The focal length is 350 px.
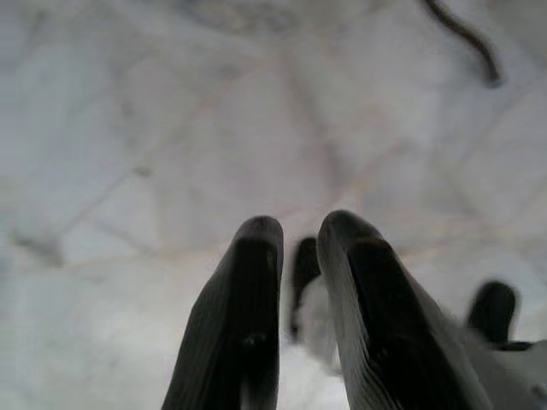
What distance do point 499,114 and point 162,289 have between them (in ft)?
2.739

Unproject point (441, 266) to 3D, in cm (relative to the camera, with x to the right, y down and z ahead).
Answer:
(32.3, 12.2, 68.3)

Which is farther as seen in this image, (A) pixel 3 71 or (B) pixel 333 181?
(A) pixel 3 71

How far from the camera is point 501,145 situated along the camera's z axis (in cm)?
78.0

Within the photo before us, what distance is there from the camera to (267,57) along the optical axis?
0.816 meters

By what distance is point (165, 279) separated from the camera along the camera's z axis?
699 mm

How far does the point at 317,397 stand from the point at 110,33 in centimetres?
92.8

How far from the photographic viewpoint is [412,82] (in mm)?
808

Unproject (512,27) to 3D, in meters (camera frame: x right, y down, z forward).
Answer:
(0.550, -0.413, 0.812)

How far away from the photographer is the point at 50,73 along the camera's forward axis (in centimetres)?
82.0

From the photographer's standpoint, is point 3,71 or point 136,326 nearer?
point 136,326

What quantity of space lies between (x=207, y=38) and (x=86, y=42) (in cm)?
28.8

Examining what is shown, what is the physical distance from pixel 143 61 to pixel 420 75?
2.138 feet

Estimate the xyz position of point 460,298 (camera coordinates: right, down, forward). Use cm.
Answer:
(35.4, 18.3, 67.1)

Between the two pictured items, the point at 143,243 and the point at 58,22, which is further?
the point at 58,22

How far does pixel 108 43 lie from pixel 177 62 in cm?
17.3

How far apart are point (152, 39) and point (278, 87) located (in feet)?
1.062

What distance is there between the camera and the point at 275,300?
7.5cm

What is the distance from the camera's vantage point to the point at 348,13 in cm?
82.9

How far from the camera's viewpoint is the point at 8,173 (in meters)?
0.798

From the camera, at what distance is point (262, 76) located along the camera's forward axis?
81.0 centimetres
